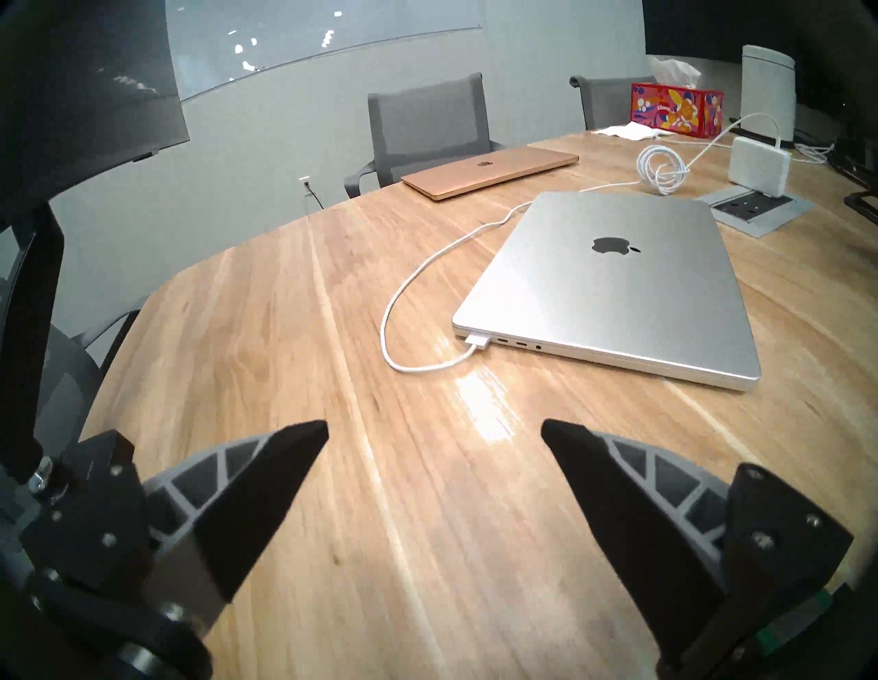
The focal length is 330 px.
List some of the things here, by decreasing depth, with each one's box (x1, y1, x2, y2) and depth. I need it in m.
1. gray mesh chair: [345, 73, 503, 198]; 1.233 m
2. gray mesh chair: [569, 75, 656, 130]; 0.883 m
3. red tissue box: [630, 83, 724, 138]; 0.668 m
4. rose gold laptop: [401, 146, 579, 201]; 0.597 m
5. white charging cable: [637, 113, 781, 196]; 0.426 m
6. silver laptop: [453, 192, 761, 391]; 0.266 m
7. white charging cable: [380, 181, 640, 373]; 0.259 m

